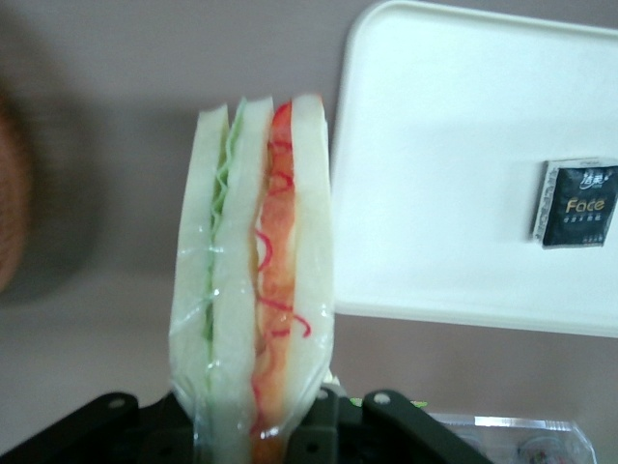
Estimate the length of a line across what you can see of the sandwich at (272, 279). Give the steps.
Actual size ≈ 4.8 cm
Opposite edges: (176, 279), (331, 279)
Size in the image = 331 − 176 = 155 px
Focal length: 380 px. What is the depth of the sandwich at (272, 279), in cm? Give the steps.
Distance = focal length × actual size ÷ size in the image = 380 × 4.8 ÷ 155 = 11.8 cm
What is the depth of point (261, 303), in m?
0.110
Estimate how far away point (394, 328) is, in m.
0.387
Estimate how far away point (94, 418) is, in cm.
9.5
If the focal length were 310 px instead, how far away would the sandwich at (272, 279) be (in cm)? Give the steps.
Distance = focal length × actual size ÷ size in the image = 310 × 4.8 ÷ 155 = 9.6 cm
